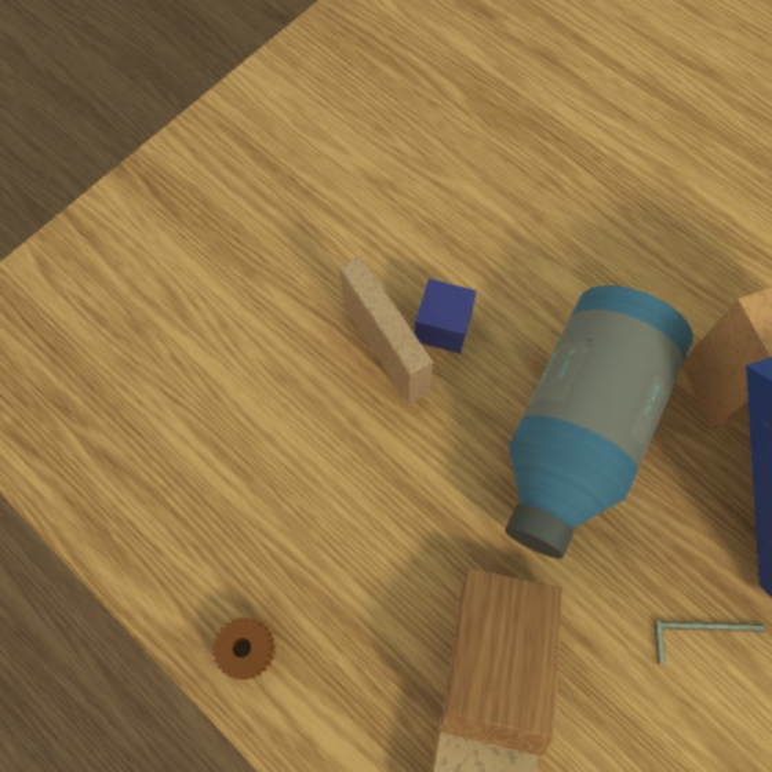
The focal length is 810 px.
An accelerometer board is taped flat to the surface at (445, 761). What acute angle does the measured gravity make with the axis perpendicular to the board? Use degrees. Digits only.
0
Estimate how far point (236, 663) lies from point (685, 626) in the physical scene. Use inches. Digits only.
8.6
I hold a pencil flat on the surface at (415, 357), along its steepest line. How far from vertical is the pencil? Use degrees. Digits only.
90
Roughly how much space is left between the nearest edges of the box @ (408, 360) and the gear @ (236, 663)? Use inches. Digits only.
5.3
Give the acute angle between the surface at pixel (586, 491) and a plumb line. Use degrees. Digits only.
47
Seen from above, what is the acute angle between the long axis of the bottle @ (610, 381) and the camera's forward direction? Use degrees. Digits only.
29
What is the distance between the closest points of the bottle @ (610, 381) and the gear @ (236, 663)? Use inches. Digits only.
4.8
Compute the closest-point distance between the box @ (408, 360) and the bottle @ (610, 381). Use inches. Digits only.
2.0
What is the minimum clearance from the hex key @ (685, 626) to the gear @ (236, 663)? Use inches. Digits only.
7.3
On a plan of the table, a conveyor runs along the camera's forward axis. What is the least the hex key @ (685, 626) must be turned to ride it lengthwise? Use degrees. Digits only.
86
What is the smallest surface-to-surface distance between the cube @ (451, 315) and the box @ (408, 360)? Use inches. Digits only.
0.4
